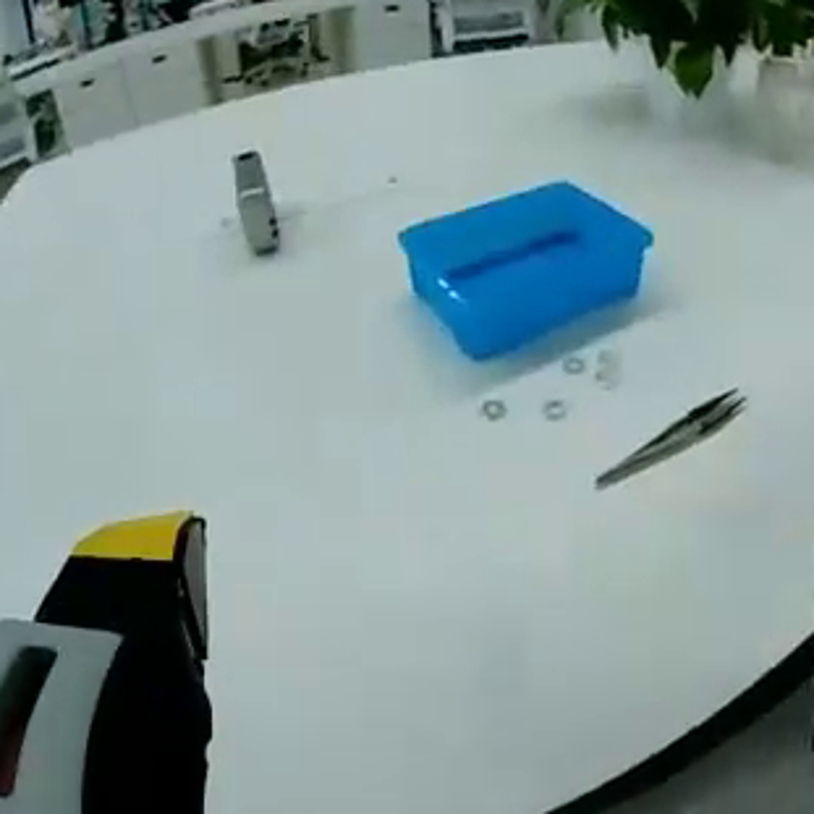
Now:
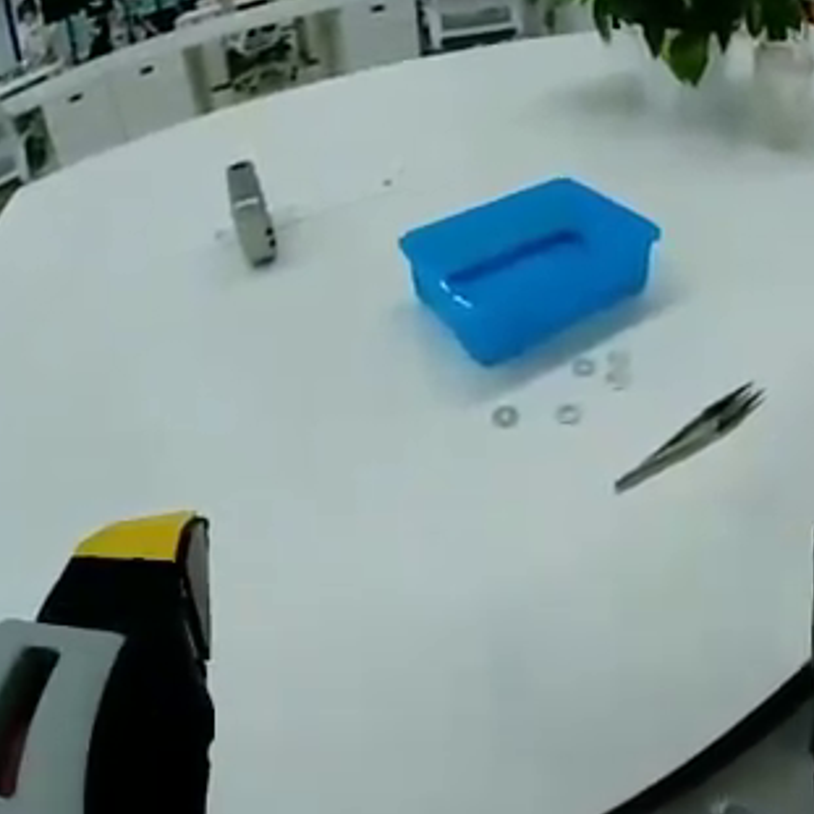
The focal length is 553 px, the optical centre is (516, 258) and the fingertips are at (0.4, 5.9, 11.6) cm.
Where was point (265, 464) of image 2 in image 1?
[261, 451]
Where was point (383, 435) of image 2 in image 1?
[376, 425]
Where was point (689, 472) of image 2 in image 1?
[671, 471]
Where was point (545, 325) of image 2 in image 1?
[538, 323]
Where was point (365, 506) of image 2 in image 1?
[356, 494]
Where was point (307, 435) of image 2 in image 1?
[302, 423]
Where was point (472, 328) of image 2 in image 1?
[466, 324]
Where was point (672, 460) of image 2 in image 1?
[654, 459]
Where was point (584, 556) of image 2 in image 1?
[567, 549]
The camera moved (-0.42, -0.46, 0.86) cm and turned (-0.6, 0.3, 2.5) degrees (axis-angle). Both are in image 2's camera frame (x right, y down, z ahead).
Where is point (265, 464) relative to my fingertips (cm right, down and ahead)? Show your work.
In image 1: (261, 451)
Lens distortion: too large to triangulate
Estimated depth ≈ 29.9 cm
Right of the camera ≈ -15.5 cm
Down from the camera ≈ 12.7 cm
From the fingertips = (right, down, depth) − fingertips = (-15.5, 12.7, 29.9) − (0.4, 5.9, 11.6) = (-15.9, 6.8, 18.3) cm
Between the fingers? no
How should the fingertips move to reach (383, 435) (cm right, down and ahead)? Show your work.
In image 1: (376, 425)
Lens distortion: too large to triangulate
Estimated depth ≈ 32.0 cm
Right of the camera ≈ -8.2 cm
Down from the camera ≈ 10.9 cm
From the fingertips = (right, down, depth) − fingertips = (-8.2, 10.9, 32.0) − (0.4, 5.9, 11.6) = (-8.6, 5.0, 20.4) cm
Between the fingers? no
